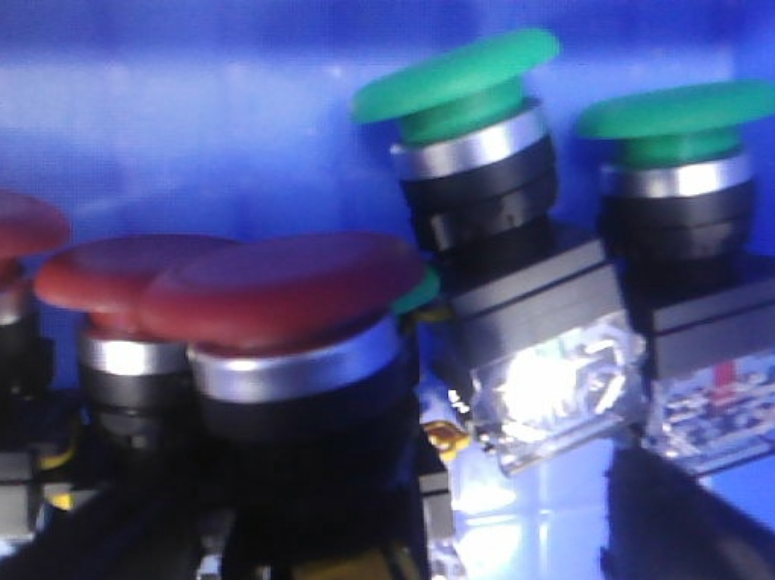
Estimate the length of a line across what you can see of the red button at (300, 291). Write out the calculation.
True span ≈ 3.9 cm
Edges: (141, 320), (422, 269)
Span in the image = √((422 - 141)² + (320 - 269)²) = 286 px
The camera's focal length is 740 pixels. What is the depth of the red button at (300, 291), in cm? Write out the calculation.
Distance = focal length · true span / span in the image = 740 · 3.9 / 286 = 10.1 cm
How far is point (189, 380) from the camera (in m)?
0.124
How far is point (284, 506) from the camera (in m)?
0.106
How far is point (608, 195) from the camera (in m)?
0.156
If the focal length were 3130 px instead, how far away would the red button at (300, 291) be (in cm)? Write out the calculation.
Distance = focal length · true span / span in the image = 3130 · 3.9 / 286 = 42.7 cm
